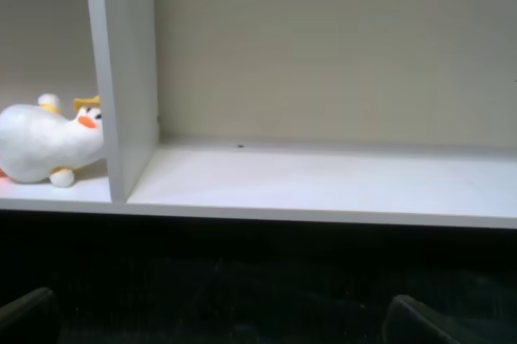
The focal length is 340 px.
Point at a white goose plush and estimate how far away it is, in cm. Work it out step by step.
Location: (46, 145)
Edge pixels: (20, 182), (23, 104)
Size in pixels = √((23 − 20)² + (182 − 104)²) = 78 px
True size ≈ 7.6 cm
Distance = focal length × true size ÷ size in pixels = 340 × 7.6 ÷ 78 = 33.1 cm
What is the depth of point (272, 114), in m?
0.471
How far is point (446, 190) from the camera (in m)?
0.354
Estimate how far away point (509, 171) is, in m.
0.407
